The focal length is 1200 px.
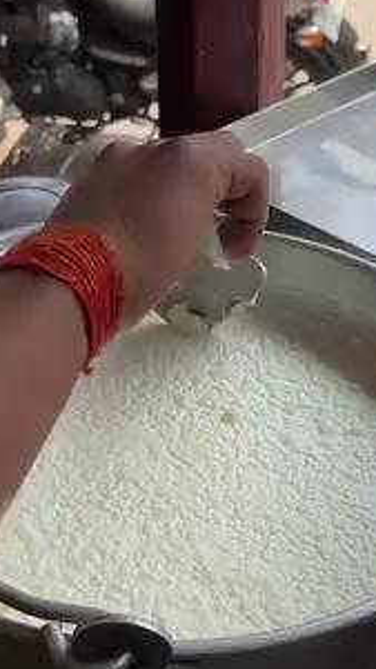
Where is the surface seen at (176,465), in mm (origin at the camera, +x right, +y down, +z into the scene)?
(-7, 81, 742)

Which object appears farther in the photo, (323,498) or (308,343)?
(308,343)

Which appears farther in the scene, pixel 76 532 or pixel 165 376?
pixel 165 376

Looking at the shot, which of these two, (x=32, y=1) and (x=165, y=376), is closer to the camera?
(x=165, y=376)

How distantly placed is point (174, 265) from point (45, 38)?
2.83 metres

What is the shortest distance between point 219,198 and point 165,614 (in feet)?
0.73

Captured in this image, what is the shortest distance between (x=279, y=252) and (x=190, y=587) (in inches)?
12.5

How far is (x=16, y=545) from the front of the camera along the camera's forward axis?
2.23 ft

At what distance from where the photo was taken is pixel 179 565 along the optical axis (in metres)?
0.66

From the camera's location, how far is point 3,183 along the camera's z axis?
1.41 metres

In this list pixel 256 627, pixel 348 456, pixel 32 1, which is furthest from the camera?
pixel 32 1

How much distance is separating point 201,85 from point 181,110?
0.05 meters

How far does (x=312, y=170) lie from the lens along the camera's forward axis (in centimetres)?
139

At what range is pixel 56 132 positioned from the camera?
3479mm

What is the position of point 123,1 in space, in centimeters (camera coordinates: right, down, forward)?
(-17, -89, 319)

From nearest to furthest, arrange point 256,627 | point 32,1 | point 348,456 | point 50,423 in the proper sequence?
point 50,423 → point 256,627 → point 348,456 → point 32,1

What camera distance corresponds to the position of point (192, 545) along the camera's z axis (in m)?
0.68

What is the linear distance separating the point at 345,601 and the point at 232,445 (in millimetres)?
149

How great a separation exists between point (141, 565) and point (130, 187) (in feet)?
0.71

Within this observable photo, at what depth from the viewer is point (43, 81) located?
129 inches

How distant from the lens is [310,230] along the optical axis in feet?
4.12

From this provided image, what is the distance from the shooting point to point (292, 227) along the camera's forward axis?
127cm

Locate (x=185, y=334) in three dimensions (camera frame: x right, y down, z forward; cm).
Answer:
(0, 0, 85)
